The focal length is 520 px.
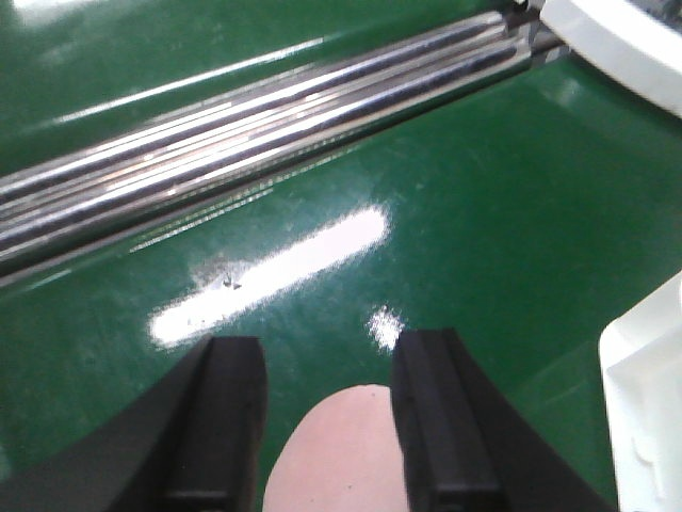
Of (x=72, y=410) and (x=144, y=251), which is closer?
(x=72, y=410)

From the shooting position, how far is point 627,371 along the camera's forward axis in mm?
293

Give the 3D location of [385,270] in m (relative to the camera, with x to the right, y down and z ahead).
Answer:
(0.036, 0.023, 0.335)

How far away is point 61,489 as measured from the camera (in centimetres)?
6.3

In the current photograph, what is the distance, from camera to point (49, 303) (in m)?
0.312

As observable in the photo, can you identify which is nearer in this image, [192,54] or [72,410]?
[72,410]

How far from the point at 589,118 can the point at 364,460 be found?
0.318 m

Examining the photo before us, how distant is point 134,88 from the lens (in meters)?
0.405

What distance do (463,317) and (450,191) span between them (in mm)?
96

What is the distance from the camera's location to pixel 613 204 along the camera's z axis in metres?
0.369

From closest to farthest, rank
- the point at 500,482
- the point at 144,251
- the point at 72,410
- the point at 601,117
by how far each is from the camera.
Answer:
the point at 500,482, the point at 72,410, the point at 144,251, the point at 601,117

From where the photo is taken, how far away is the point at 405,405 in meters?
0.094

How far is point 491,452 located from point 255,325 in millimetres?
247

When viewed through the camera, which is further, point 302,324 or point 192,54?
point 192,54

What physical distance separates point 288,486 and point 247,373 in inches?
7.03

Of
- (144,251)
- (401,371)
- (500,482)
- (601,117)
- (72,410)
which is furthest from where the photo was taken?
(601,117)

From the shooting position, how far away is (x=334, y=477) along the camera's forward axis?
0.794 ft

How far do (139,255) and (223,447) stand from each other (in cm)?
27.0

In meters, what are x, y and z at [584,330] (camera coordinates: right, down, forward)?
(0.155, 0.058, 0.320)

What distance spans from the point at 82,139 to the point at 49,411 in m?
0.198

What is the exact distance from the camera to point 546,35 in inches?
18.19

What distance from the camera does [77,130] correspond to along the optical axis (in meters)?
0.386

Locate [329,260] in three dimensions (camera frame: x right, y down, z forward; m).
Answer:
(0.001, 0.017, 0.336)
